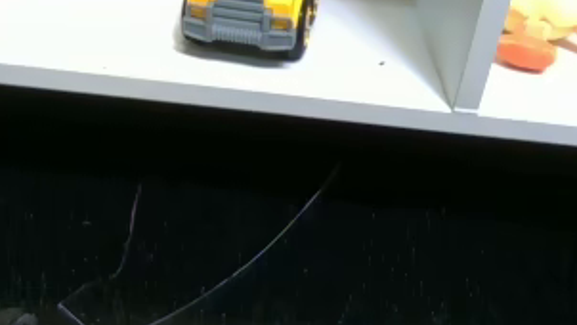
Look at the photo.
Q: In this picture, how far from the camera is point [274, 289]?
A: 31.7 centimeters
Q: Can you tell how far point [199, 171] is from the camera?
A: 39.5 centimeters
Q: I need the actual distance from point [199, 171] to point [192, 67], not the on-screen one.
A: 10.4 centimeters
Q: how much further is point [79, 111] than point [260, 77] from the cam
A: 12.2 centimeters
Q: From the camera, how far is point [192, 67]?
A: 30.6 centimeters
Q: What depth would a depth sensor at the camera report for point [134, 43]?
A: 32.2 centimeters
